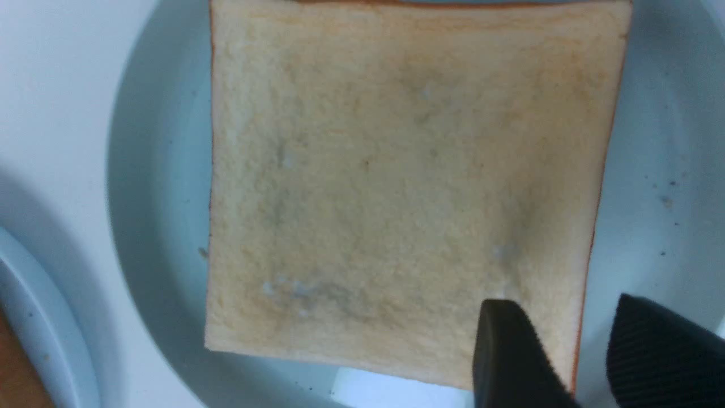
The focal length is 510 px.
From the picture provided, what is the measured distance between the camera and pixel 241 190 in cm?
16.2

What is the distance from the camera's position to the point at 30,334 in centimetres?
20.4

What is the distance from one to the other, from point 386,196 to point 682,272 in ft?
0.308

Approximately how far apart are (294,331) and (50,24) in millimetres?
155

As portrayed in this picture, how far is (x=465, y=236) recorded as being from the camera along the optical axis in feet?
0.497

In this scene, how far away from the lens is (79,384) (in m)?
0.206

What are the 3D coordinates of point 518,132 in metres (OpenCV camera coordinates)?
(0.043, -0.022, 0.144)

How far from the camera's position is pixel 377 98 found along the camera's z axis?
151mm

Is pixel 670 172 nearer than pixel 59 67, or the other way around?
pixel 670 172

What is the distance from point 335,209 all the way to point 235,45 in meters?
0.058

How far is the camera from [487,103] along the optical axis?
145 mm

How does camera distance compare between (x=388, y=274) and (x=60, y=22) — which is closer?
(x=388, y=274)

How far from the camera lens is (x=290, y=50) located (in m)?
0.154

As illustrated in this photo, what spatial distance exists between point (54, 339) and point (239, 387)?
0.083m

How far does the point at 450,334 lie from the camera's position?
0.158m

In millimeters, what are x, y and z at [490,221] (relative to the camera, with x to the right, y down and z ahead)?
(36, 3, 150)

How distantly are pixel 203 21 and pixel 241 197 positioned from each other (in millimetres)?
62

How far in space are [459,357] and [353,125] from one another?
0.259 feet

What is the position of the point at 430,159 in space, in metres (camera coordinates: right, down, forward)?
(0.019, -0.015, 0.151)

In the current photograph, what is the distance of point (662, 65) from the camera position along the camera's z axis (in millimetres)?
153
